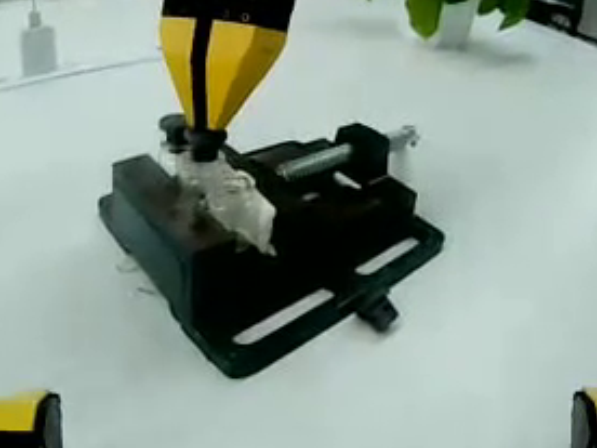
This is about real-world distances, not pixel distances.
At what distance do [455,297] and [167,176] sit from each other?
152mm

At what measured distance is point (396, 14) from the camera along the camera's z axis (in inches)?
38.48

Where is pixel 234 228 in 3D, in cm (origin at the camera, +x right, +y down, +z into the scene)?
(-2.6, 0.2, 18.7)

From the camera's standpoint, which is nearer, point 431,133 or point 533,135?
point 431,133

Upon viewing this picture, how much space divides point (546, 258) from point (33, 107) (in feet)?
1.37

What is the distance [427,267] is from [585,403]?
149 millimetres

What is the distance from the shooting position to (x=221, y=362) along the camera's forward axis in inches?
6.66

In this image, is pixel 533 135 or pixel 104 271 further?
pixel 533 135

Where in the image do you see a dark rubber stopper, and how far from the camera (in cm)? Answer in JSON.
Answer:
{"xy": [180, 143], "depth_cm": 19.7}

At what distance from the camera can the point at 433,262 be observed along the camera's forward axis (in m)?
0.24

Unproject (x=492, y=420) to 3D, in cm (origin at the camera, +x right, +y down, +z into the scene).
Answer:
(7.8, 8.1, 16.3)

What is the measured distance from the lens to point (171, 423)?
0.489 ft

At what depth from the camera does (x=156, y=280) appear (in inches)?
7.58

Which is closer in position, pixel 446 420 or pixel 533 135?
pixel 446 420

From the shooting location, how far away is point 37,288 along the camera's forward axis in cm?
18.8

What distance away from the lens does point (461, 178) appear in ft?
1.09

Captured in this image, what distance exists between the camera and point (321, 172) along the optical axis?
0.24 m

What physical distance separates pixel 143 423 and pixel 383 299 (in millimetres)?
114
